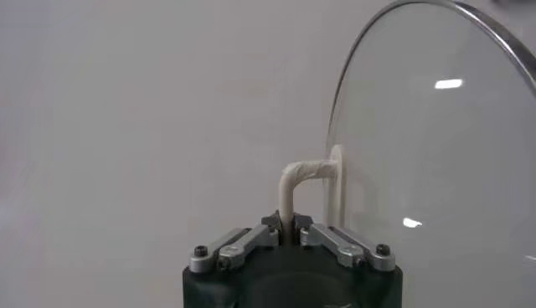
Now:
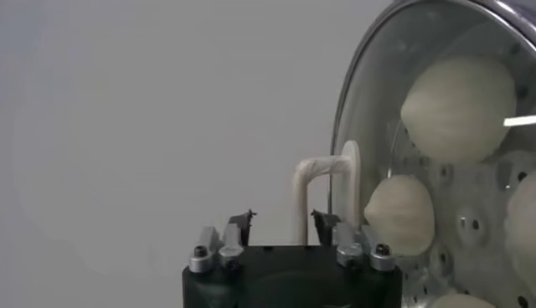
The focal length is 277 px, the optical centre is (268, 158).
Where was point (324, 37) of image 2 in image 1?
out of view
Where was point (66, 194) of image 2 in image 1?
[218, 33]
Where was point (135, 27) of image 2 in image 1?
out of view
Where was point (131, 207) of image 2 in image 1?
[268, 40]
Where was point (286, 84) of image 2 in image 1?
out of view
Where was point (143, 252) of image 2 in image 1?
[278, 78]
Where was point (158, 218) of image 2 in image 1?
[292, 48]
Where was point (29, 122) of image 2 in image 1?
out of view
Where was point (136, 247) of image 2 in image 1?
[272, 74]
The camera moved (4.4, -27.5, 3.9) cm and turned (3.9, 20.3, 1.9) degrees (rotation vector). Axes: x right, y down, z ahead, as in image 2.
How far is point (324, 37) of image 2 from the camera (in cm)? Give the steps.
Match in image 1: out of view, so can't triangulate
Estimated depth ≈ 53.0 cm
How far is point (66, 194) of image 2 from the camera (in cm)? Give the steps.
Match in image 1: (218, 33)
Lens distortion: small
Without the rotation = (218, 33) rotated by (-3.9, -20.3, -1.9) degrees = (103, 43)
Shift in y = 43 - 194 = -151 px
Pixels from centre = 43 - 158 = -115 px
Depth = (focal length * move down - pixels from centre * move ahead) / shift = (277 * (-27.5) - (-115) * 3.9) / (-151) = (-7617.5 - (-448.5)) / (-151) = -7169 / (-151) = 47.5 cm
